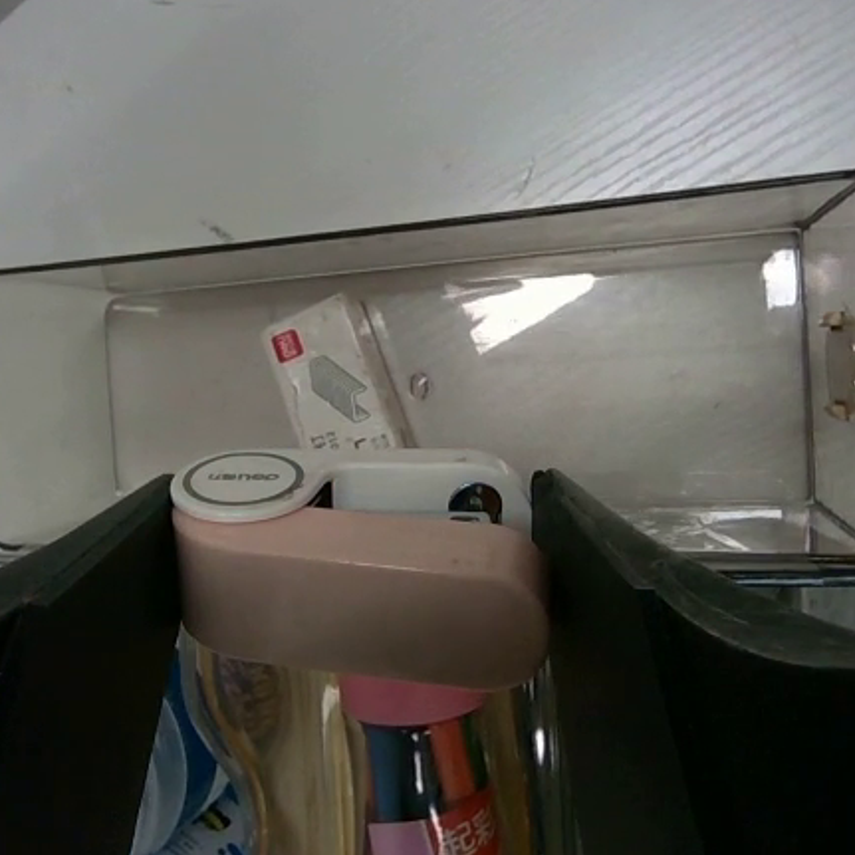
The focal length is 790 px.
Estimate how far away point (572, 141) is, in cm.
22.8
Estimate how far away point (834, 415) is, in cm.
18.4
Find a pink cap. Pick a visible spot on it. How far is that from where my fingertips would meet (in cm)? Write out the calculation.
Where the fingertips would meet: pixel (363, 490), depth ≈ 14.9 cm
Pink cap: pixel (379, 701), depth ≈ 20.3 cm
Ahead = object depth − fingertip depth = 20.3 − 14.9 = 5.4 cm
Right of the fingertips ≈ 0.2 cm
Down from the fingertips ≈ 6.2 cm
Straight-line distance = √(ahead² + right² + down²) = √(5.4² + 0.2² + 6.2²) = 8.2 cm
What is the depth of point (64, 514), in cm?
24.1
